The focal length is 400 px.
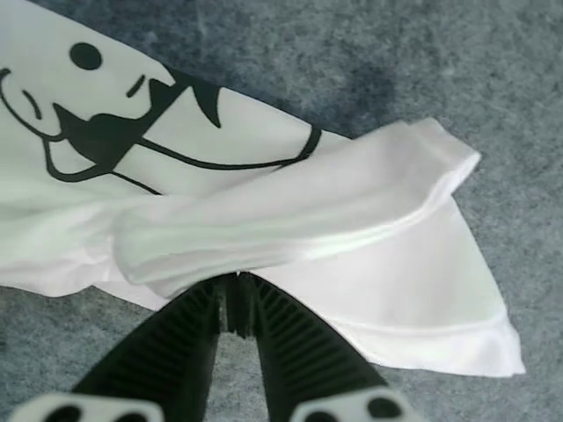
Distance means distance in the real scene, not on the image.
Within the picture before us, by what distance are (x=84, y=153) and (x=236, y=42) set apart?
0.067 meters

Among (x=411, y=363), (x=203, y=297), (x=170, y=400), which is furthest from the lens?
(x=411, y=363)

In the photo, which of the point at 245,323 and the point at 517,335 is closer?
the point at 245,323

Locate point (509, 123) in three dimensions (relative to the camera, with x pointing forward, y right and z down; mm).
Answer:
(164, 92, -36)

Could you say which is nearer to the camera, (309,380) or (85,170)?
(309,380)

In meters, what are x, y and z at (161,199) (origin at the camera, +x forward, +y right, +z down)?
(0.140, -0.044, -0.004)

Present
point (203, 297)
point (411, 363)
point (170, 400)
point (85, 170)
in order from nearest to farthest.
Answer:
point (170, 400)
point (203, 297)
point (85, 170)
point (411, 363)

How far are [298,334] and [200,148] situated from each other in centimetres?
7.3

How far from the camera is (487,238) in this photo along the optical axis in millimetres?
179

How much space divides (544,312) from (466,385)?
52 millimetres

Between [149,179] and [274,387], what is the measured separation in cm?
8.5

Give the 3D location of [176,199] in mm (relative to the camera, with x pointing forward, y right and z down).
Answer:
(140, -39, -4)

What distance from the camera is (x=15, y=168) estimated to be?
135 mm

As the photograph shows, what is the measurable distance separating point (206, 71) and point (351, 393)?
0.395ft

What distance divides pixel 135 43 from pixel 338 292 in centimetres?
12.1

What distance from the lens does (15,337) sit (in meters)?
0.176

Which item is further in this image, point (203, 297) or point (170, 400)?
point (203, 297)

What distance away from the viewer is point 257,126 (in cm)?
13.8

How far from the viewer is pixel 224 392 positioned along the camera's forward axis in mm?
193

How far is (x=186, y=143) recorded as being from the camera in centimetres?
13.7

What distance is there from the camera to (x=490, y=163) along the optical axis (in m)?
0.169

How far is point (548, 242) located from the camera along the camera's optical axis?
18.1cm

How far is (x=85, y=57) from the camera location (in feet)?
0.428
